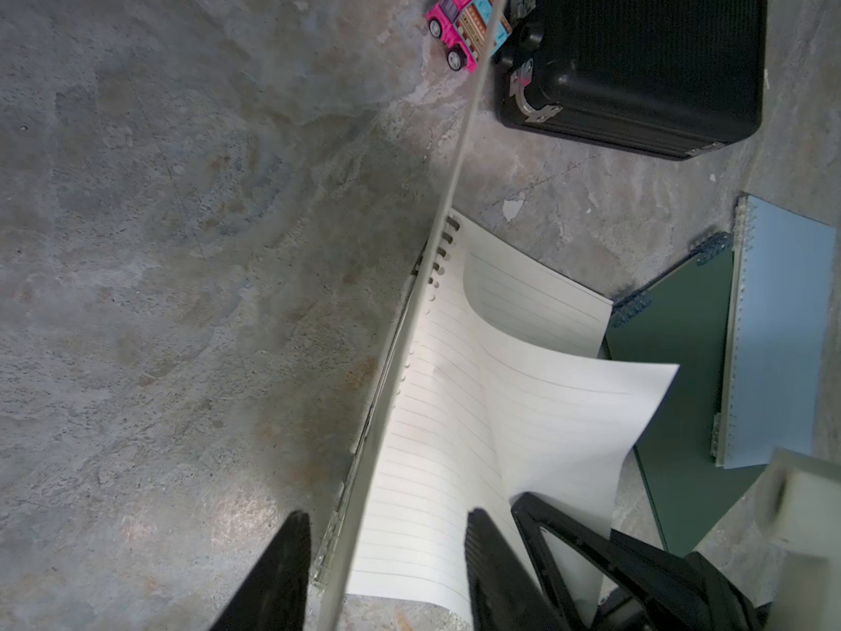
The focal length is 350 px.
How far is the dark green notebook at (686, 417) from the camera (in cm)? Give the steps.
Physical span ≈ 27.0 cm
Edges: (666, 274), (703, 536)
Span in pixels = √((703 − 666)² + (536 − 274)²) = 265 px
Depth = focal length × physical span / span in pixels = 350 × 27.0 / 265 = 35.7 cm
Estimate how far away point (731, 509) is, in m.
0.392
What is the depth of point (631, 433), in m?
0.182
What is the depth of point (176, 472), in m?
0.210
